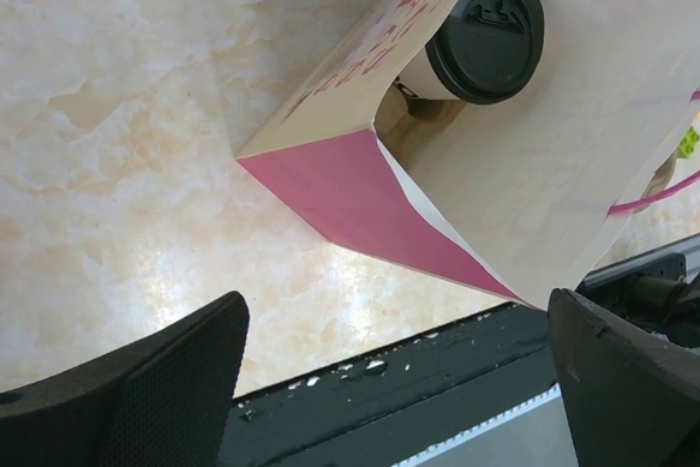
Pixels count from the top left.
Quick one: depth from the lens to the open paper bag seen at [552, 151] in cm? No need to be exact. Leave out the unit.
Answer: 30
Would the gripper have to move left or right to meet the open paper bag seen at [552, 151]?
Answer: right
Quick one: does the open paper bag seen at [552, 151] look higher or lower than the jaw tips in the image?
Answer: Higher
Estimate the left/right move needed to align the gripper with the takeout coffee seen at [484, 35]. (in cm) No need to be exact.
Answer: right by 6
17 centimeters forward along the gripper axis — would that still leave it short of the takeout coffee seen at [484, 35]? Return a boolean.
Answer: True
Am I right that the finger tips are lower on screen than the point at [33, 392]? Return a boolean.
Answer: False
